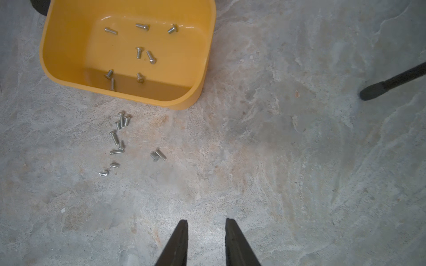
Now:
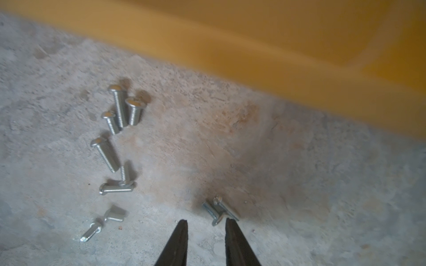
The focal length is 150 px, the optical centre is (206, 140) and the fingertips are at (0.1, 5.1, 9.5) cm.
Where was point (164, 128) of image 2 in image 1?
[137, 126]
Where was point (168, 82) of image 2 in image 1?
[138, 110]
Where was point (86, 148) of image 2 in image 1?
[106, 137]
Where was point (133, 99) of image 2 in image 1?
[126, 116]
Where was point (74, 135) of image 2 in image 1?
[103, 132]
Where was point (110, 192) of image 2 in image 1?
[113, 153]
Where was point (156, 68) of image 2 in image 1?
[135, 106]
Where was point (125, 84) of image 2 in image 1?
[124, 112]
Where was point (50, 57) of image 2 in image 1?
[99, 106]
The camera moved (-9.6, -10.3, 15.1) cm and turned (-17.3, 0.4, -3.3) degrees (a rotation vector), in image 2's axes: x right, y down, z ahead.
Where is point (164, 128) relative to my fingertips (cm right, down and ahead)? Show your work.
In image 1: (137, 126)
Lens distortion: small
With the camera's turn undone = (137, 126) rotated by (17.3, -0.4, 3.3) degrees = (132, 73)
Shift in y = 73 - 128 = -55 px
Pixels from centre = 73 - 140 = -67 px
Depth = (focal length * move down - pixels from centre * move ahead) / shift = (150 * (-10.3) - (-67) * 15.1) / (-55) = (-1545 - (-1011.7)) / (-55) = -533.3 / (-55) = 9.7 cm
Right of the camera = (x - centre x) * depth / focal length = (164 - 206) * 9.7 / 150 = -2.7 cm
Down from the camera = (y - centre y) * depth / focal length = (128 - 140) * 9.7 / 150 = -0.8 cm
From the fingertips = (right, down, depth) - fingertips = (-2.7, -0.8, 9.7) - (0.1, 5.1, 9.5) = (-2.8, -5.9, 0.2) cm
Would closing now pinch that exact spot? no
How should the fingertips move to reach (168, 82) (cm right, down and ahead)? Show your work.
In image 1: (138, 110)
Lens distortion: small
With the camera's turn undone = (138, 110) rotated by (17.3, -0.4, 3.3) degrees = (132, 53)
Shift in x = 132 - 168 = -36 px
Pixels from centre = 132 - 206 = -74 px
Depth = (focal length * move right - pixels from centre * move ahead) / shift = (150 * (-9.6) - (-74) * 15.1) / (-36) = (-1440 - (-1117.4)) / (-36) = -322.6 / (-36) = 9.0 cm
Right of the camera ~ -2.3 cm
Down from the camera ~ -3.2 cm
From the fingertips = (right, down, depth) - fingertips = (-2.3, -3.2, 9.0) - (0.1, 5.1, 9.5) = (-2.4, -8.3, -0.5) cm
Would closing now pinch that exact spot? no
